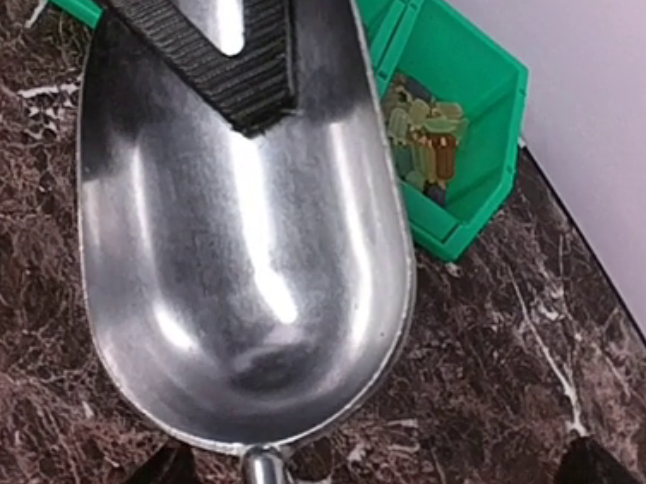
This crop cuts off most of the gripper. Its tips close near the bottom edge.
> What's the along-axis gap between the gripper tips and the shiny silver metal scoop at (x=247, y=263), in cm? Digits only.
3.5
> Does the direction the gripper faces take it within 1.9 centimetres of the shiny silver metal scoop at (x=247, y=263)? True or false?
False.
